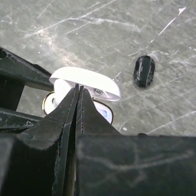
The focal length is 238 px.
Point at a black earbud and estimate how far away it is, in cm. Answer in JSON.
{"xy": [143, 71], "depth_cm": 47.1}
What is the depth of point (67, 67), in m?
0.172
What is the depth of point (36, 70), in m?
0.186
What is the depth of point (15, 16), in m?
0.521
